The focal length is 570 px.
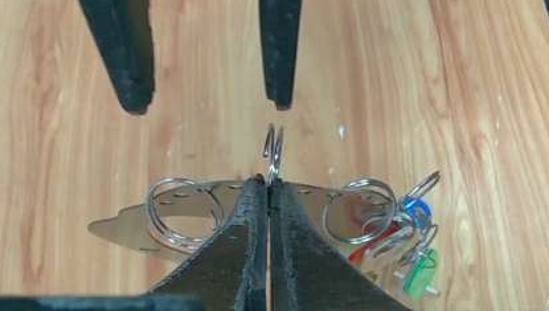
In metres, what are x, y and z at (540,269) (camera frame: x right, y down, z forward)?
(0.142, 0.061, 0.307)

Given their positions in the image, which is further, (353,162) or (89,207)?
(89,207)

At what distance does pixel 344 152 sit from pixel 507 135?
9.6 cm

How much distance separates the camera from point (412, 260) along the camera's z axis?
1.052 ft

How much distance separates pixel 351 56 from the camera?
1.244ft

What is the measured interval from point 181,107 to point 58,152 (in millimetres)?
100

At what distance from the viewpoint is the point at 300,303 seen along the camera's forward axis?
2.99 inches

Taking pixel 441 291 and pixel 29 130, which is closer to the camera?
pixel 441 291

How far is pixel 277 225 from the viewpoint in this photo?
0.112 metres

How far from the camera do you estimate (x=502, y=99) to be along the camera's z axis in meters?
0.342

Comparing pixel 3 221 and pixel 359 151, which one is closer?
pixel 359 151

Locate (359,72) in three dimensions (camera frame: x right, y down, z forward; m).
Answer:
(0.056, -0.055, 0.374)

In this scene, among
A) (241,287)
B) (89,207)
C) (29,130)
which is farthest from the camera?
(29,130)

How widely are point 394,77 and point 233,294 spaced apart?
0.305 m

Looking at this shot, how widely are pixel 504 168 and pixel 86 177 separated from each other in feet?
0.909

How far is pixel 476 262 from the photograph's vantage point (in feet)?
1.042

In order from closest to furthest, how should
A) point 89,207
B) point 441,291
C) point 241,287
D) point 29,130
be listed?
point 241,287
point 441,291
point 89,207
point 29,130

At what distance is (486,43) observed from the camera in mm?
356

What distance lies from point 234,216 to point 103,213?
0.299 m

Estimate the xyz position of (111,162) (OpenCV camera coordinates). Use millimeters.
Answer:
(-115, 4, 406)

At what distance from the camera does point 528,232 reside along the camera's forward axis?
315 mm

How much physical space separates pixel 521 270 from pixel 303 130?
0.498ft

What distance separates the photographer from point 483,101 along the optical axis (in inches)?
13.57
